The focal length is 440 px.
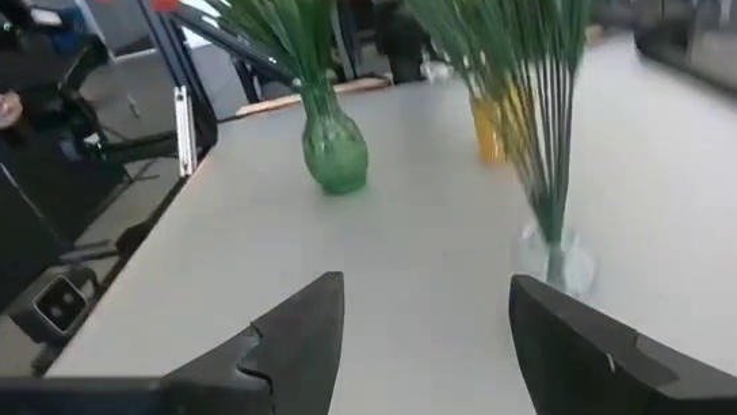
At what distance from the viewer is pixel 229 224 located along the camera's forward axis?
530 millimetres

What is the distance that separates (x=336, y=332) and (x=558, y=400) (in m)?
0.045

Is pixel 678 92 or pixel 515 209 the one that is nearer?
pixel 515 209

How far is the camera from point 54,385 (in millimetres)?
36

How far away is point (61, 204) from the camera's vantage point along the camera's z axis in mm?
2522

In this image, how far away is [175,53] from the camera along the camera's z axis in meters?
0.699

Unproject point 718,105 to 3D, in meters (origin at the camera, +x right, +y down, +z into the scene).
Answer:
(0.416, -0.122, 0.497)

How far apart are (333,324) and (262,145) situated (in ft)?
2.142

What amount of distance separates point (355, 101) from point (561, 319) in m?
0.744

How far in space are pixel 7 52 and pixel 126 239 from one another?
0.418 m

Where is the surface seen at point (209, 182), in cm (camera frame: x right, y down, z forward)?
(-22.9, -3.6, 64.4)

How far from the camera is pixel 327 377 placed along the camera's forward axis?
0.086 m

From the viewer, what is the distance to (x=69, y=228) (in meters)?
2.529

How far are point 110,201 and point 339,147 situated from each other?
283.5cm

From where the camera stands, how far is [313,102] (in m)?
0.474

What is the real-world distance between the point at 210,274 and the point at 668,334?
1.312ft

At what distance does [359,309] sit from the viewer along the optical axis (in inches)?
14.33

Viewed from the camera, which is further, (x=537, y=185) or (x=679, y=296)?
(x=679, y=296)

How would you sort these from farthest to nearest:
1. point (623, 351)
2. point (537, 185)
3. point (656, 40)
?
point (656, 40) → point (537, 185) → point (623, 351)

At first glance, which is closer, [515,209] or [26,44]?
[515,209]

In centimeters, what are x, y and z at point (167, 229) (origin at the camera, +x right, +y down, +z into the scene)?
(-24.8, 2.8, 55.2)

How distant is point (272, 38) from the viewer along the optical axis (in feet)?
1.440

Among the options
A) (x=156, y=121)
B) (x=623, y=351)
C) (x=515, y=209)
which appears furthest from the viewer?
(x=156, y=121)
